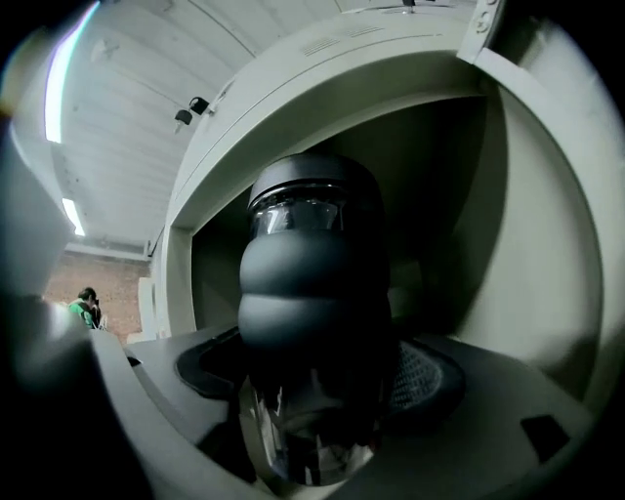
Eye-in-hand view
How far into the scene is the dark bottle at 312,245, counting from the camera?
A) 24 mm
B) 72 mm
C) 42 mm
B
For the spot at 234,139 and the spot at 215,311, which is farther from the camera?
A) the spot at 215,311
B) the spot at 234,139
A
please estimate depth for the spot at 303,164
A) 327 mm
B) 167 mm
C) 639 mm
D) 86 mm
D
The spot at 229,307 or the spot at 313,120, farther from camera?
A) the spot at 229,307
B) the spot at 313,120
A
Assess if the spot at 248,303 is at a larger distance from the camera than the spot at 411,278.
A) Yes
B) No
B
